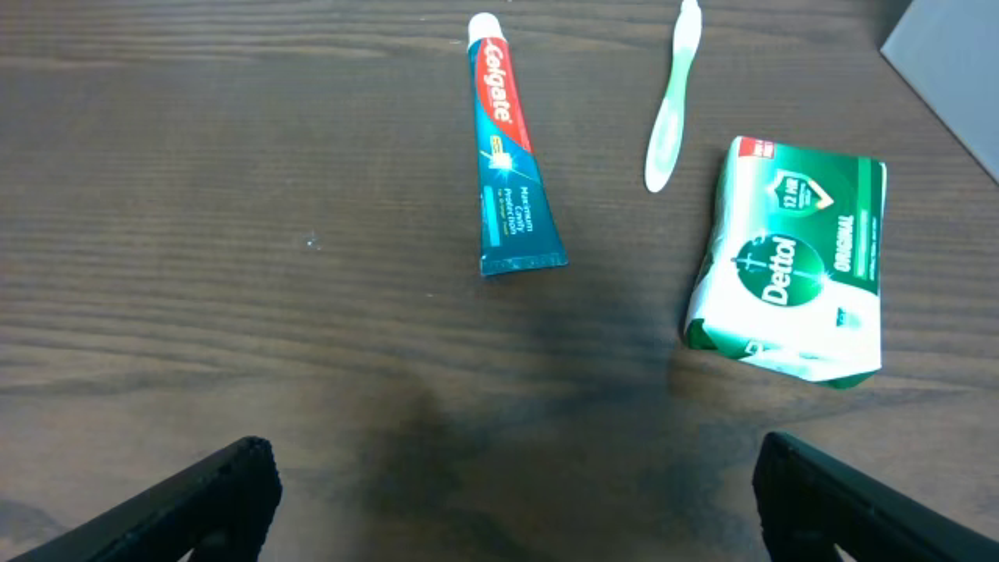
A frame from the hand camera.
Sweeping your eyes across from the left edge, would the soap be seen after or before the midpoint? After.
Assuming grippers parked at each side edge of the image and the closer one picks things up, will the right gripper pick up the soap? Yes.
